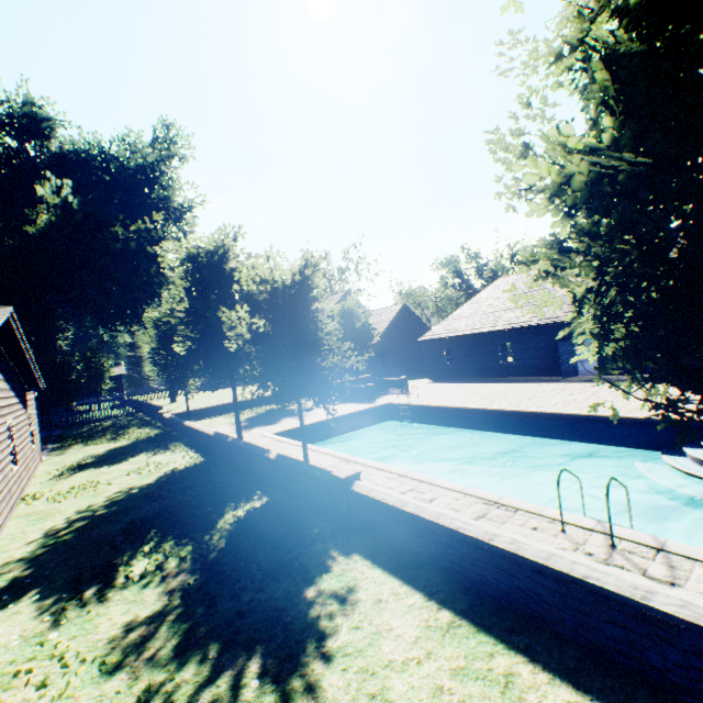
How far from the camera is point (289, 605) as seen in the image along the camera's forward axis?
4.82 meters

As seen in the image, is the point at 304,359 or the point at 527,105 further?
the point at 304,359

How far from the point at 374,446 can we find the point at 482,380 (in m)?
10.2

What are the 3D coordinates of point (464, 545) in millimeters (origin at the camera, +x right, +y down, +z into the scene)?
(1514, 2607, 4727)

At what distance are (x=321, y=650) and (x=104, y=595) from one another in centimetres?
393

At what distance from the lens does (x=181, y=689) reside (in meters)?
3.77

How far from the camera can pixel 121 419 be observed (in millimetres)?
30531

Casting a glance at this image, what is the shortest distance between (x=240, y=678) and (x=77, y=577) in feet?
14.0

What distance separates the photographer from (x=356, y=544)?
20.1ft

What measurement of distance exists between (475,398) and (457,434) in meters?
2.64

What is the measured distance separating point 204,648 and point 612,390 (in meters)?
18.2

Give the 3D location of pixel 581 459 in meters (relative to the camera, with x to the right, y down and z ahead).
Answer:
(8.37, 3.94, 12.79)

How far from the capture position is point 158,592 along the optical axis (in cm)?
549

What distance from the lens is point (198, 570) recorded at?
5953 millimetres

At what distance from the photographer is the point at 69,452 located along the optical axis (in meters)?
18.3

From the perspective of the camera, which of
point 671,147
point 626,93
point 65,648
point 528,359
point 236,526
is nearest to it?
point 626,93

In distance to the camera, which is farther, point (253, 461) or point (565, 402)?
point (565, 402)

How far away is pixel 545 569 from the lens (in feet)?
12.6

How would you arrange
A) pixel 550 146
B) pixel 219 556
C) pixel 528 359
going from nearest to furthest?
1. pixel 550 146
2. pixel 219 556
3. pixel 528 359

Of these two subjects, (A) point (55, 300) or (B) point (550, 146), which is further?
(A) point (55, 300)

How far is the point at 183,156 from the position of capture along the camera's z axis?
4572 cm

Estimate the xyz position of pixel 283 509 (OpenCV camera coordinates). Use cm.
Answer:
(-151, 353, 788)

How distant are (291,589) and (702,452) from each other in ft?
37.7
